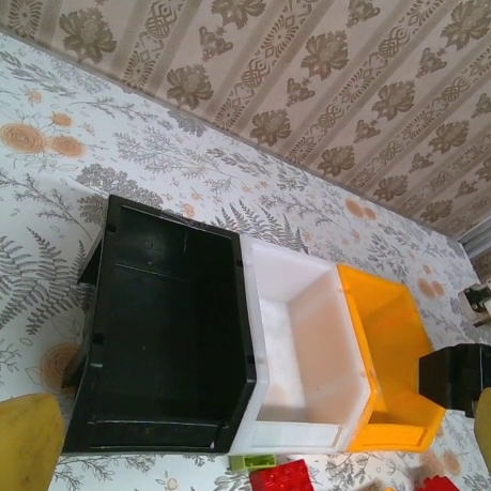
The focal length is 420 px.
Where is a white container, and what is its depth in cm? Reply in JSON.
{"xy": [310, 396], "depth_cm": 41.7}
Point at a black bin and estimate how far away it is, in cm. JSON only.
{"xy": [163, 371], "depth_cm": 35.2}
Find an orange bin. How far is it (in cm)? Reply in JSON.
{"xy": [379, 298], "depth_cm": 50.5}
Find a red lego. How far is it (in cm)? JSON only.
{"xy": [281, 487], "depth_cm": 33.6}
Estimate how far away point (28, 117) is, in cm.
42.5
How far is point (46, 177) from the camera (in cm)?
39.7
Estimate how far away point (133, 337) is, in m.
0.353
